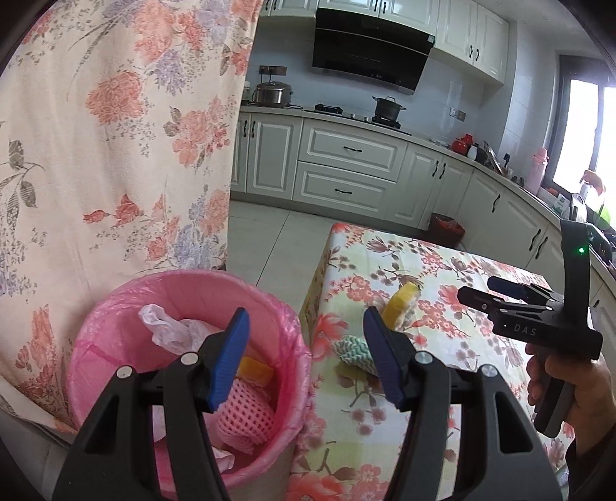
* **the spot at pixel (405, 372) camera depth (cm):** 7
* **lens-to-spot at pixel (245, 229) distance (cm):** 159
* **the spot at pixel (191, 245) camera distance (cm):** 47
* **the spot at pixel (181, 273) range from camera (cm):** 25
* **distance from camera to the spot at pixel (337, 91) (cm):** 169
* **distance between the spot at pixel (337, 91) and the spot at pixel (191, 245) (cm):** 191
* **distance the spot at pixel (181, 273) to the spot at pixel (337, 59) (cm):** 202
